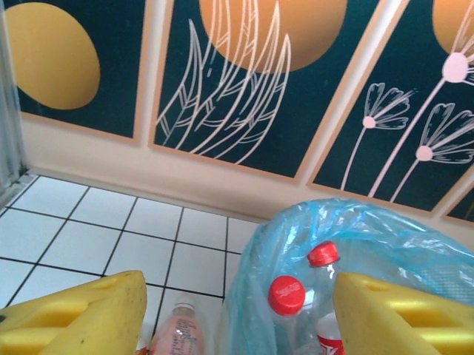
Query: Which horizontal direction does the light-blue bag at [382, 244] take toward the red cap at [286, 292] in this image, right or left?
Result: left
Query: If the gripper has to reach the red cap at [286, 292], which way should it move vertically in the image, up or down?
Result: down
